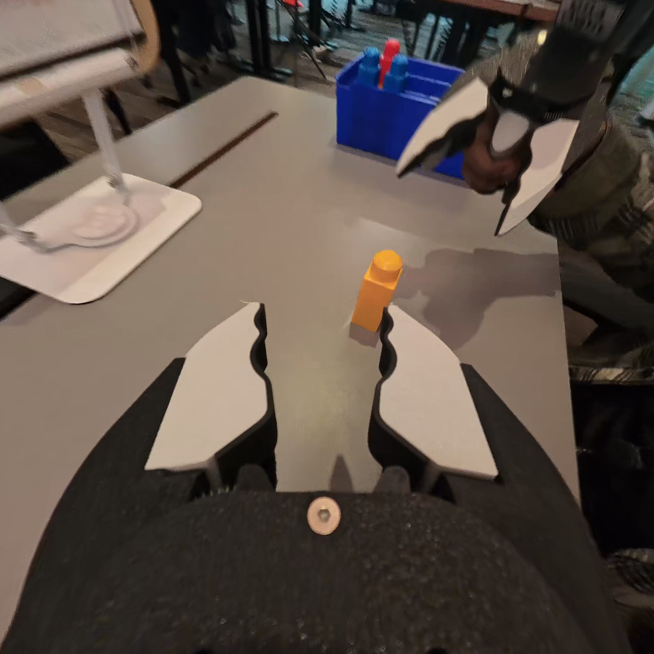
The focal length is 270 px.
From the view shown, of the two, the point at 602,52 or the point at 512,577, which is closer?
the point at 512,577

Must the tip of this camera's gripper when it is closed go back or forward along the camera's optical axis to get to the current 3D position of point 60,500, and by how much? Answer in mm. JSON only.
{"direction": "back", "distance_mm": 89}

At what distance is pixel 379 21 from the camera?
13.679ft

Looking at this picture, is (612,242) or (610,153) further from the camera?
(612,242)

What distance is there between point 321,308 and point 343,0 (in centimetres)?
592.9

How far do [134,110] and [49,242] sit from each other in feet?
8.512

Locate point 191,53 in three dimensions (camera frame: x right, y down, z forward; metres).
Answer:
(-1.106, -2.227, 2.235)

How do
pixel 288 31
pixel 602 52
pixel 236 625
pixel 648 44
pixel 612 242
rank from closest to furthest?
pixel 236 625 → pixel 602 52 → pixel 612 242 → pixel 648 44 → pixel 288 31

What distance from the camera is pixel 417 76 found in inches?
22.49

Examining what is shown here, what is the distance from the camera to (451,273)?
1.240 ft

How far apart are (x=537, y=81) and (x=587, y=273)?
391 millimetres

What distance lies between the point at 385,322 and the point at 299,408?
0.568 ft

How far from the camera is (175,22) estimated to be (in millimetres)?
2054

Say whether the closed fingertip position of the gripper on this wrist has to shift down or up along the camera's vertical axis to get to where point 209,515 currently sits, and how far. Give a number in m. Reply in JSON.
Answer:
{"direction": "down", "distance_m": 0.043}

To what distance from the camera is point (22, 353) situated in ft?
0.881

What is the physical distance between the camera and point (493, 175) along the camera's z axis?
27.1cm

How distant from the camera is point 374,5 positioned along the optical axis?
14.119 ft

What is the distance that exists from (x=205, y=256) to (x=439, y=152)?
291mm

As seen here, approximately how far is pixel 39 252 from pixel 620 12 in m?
0.568

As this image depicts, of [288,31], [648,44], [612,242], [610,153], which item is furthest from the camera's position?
[288,31]

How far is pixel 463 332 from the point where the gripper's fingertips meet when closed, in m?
0.244

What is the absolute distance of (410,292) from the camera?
0.353 metres

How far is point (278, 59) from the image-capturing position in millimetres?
2908

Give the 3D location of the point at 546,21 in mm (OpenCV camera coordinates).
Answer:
(908, -1265, 1135)

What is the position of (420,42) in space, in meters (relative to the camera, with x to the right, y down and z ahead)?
(1.174, -3.576, 3.444)

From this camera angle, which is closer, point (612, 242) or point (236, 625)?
point (236, 625)

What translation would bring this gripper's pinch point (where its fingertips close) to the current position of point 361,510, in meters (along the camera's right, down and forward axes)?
(0.007, 0.043, -0.094)
